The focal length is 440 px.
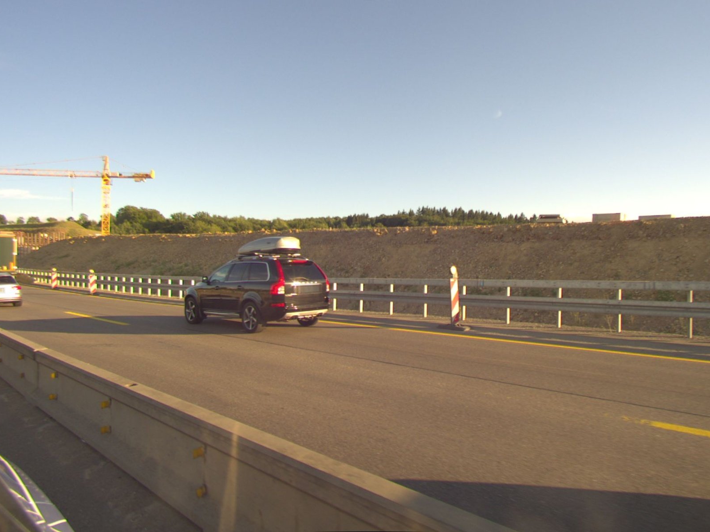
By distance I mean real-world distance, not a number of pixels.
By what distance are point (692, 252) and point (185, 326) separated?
16684 mm

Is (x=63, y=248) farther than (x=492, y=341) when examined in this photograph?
Yes

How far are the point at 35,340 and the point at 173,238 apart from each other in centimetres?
4067

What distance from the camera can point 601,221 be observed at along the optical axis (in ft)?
66.1

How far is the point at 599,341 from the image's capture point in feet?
29.6

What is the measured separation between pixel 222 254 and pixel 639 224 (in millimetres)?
29837

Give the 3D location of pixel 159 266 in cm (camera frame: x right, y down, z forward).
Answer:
(-1778, 4, 4104)

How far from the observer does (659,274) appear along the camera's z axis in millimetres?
14768

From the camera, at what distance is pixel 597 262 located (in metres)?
16.8

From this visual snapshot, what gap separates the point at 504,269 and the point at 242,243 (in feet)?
79.8

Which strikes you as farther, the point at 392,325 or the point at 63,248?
the point at 63,248

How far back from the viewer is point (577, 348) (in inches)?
312

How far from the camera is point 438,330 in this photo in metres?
10.9

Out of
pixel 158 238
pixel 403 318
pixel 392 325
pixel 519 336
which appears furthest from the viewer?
pixel 158 238

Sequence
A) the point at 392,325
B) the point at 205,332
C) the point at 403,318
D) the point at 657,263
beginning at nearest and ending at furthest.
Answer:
the point at 205,332 < the point at 392,325 < the point at 403,318 < the point at 657,263

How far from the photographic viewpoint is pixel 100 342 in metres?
9.83

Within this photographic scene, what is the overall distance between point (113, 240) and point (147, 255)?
1701 cm

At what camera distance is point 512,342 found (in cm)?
881

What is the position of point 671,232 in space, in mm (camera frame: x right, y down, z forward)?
(12025, -1254, 16330)

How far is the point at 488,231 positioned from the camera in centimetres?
2220

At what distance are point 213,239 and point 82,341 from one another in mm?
33533

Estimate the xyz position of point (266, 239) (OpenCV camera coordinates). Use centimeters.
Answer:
(-703, -205, 3574)
